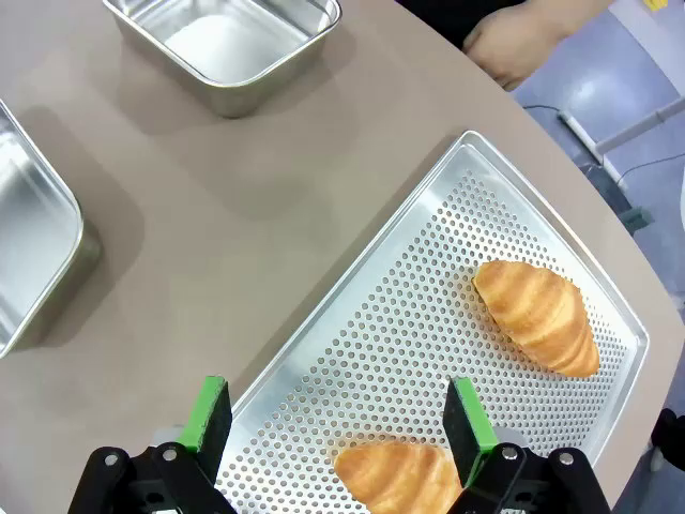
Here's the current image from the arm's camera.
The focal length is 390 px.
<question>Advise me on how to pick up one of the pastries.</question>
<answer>Grip it gently to avoid crushing it.</answer>
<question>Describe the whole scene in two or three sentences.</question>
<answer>Two croissants lie on a metal tray full of small holes, on a beige-topped table, with two empty metal pans nearby. Black gripper jaws with green tips reach in from the bottom edge. Part of a person's hand and arm shows at the top, beside a bluish floor.</answer>
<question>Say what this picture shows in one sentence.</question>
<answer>A gripper with green-tipped jaws is held over a table with croissants on a perforated tray and empty metal pans.</answer>
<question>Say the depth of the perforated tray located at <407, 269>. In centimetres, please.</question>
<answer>The camera is separated from the perforated tray located at <407, 269> by 28.1 cm.</answer>
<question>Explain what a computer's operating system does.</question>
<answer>It manages the computer's hardware and lets other programs run.</answer>
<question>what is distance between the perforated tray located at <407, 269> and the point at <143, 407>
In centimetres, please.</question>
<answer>In the real scene, the perforated tray located at <407, 269> and the point at <143, 407> are separated by 21.4 cm, point to point.</answer>
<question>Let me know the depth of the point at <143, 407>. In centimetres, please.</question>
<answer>From where the picture was taken, the point at <143, 407> is about 23.1 cm away.</answer>
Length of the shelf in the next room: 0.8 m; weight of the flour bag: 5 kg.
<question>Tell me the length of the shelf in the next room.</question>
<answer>0.8 m</answer>
